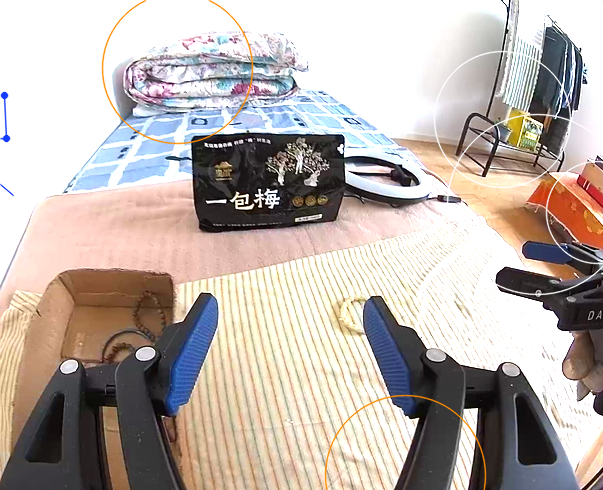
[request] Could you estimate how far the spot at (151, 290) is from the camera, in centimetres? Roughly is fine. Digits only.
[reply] 28
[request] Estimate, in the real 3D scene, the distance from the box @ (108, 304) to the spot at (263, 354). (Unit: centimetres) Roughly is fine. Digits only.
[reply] 20
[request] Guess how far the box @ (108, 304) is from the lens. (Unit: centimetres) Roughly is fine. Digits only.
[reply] 28
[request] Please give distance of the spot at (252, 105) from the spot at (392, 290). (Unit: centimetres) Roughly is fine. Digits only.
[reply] 97
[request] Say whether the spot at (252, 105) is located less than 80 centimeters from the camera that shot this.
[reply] no
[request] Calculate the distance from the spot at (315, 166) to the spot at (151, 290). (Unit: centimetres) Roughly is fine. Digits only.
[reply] 30
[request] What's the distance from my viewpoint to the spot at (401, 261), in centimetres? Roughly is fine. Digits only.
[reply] 42
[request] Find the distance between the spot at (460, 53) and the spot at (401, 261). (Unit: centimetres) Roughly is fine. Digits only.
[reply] 204
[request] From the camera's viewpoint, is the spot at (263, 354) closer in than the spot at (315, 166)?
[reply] yes
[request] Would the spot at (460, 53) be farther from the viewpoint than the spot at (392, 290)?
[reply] yes
